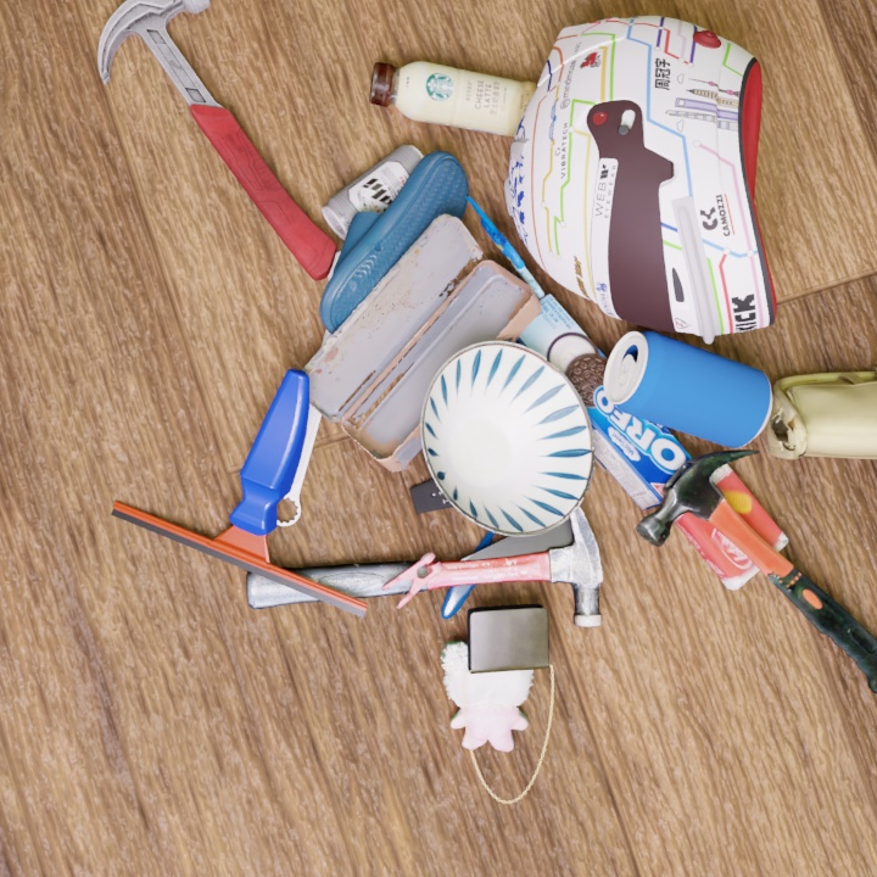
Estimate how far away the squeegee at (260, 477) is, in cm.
99.1
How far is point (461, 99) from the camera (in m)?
1.07
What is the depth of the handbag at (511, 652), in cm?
101.3
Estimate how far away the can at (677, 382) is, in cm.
104.1
